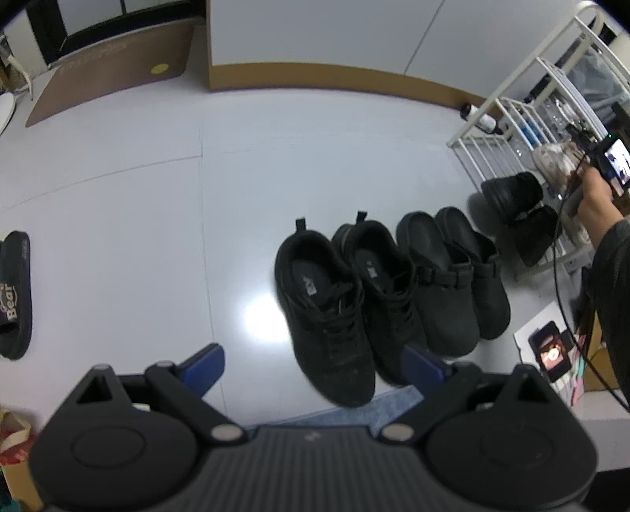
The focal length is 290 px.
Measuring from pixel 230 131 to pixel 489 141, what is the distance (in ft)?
2.47

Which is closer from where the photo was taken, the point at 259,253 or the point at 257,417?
the point at 257,417

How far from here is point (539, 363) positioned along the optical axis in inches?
21.65

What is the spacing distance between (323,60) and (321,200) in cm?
36.7

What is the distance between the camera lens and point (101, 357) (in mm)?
396

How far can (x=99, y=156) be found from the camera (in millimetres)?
489

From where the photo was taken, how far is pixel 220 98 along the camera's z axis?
587mm

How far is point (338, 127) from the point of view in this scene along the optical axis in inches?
24.37

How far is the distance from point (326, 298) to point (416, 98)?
700 mm

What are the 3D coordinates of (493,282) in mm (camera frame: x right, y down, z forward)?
(355, 9, 488)

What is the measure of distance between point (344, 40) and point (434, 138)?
0.36 m

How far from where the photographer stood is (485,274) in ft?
1.57

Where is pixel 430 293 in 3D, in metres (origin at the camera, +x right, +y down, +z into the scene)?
(0.208, 0.027, 0.481)

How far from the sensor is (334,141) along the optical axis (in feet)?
1.98

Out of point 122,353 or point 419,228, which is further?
point 419,228

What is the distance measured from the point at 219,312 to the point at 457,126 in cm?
84.0

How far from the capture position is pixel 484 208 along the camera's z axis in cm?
64.5

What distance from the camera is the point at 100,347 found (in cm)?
40.0

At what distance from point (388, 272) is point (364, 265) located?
1.65 inches

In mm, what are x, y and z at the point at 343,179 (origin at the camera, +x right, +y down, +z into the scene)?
(65, -204, 577)

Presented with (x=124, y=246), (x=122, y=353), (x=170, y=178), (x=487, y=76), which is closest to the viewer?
(x=122, y=353)

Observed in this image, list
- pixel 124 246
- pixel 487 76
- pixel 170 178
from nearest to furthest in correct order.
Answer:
pixel 124 246 → pixel 170 178 → pixel 487 76

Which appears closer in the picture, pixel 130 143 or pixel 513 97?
pixel 130 143
